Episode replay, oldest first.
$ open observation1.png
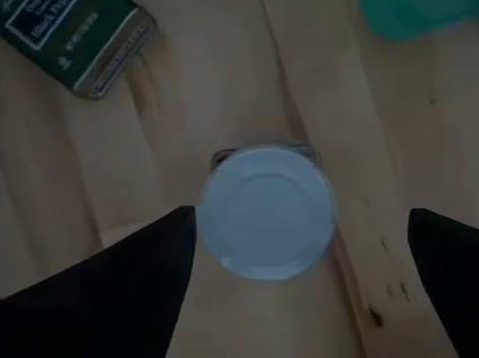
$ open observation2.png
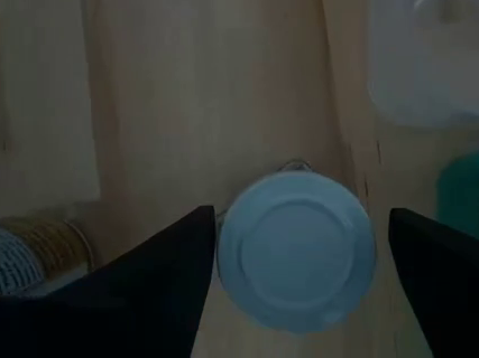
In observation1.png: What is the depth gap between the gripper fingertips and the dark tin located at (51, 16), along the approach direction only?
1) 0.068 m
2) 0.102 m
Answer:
2
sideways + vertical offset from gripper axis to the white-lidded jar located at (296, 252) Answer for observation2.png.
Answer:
0.005 m left, then 0.000 m down
